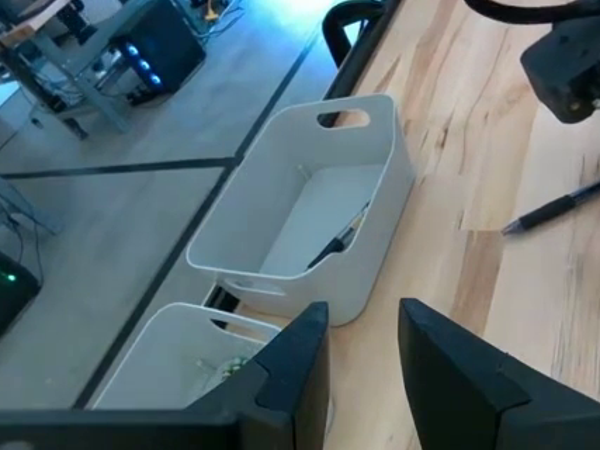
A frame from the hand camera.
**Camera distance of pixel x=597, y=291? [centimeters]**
The camera is 28.4 cm from pixel x=597, y=291.

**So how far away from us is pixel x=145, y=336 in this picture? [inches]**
Maybe 13.4 in.

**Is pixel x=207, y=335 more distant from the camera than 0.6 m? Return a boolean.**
False

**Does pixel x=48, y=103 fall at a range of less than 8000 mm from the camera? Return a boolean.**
True

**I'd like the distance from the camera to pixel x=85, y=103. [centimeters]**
348.1 cm from the camera.

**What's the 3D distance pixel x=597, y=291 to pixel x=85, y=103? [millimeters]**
About 3785 mm apart.

